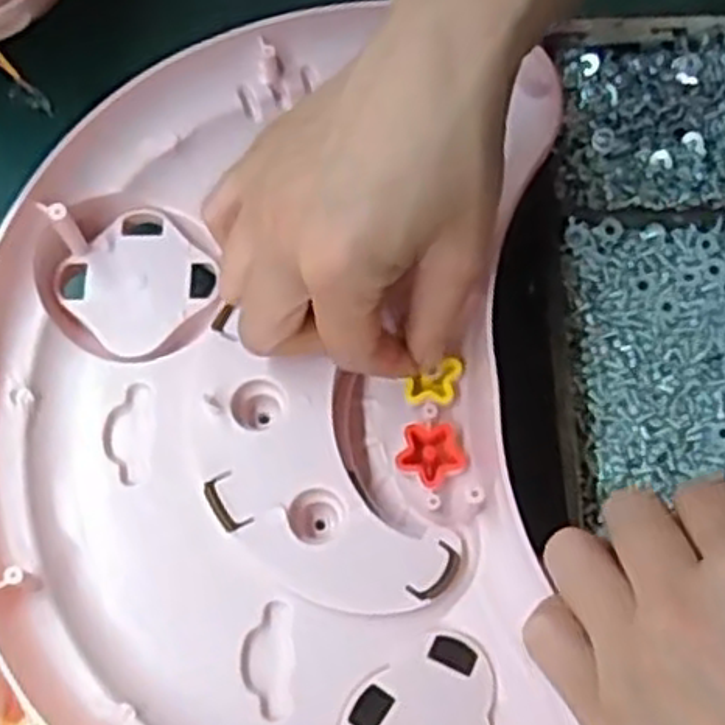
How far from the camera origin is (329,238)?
1.093 ft

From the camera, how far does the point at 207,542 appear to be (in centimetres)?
37.0

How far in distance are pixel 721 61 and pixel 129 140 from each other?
266 millimetres

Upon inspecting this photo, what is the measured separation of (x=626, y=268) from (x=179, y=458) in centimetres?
19.8

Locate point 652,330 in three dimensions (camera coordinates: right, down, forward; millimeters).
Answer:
(119, -13, 402)

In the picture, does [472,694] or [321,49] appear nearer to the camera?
[472,694]

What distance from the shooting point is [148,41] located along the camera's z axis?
56.9 cm

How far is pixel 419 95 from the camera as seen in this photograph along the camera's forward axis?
32.1 centimetres

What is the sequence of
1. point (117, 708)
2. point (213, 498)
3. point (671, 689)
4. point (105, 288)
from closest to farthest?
1. point (671, 689)
2. point (117, 708)
3. point (213, 498)
4. point (105, 288)

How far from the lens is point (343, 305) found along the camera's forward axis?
0.341 metres

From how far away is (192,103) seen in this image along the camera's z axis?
42.7 centimetres

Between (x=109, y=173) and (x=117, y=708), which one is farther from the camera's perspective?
(x=109, y=173)

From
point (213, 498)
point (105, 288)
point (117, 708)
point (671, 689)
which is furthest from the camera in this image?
point (105, 288)

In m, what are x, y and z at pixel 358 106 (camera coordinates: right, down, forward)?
(-0.001, -0.085, 0.333)

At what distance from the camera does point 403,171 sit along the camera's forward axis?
0.325m

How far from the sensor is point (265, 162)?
0.360 m

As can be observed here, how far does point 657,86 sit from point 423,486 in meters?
0.218

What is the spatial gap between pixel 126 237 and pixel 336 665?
0.645ft

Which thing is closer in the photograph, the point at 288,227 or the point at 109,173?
the point at 288,227

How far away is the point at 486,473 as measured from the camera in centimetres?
39.2

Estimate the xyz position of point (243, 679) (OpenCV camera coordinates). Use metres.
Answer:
(-0.043, 0.114, 0.356)

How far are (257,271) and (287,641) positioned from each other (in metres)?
0.136

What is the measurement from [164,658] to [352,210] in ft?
0.566
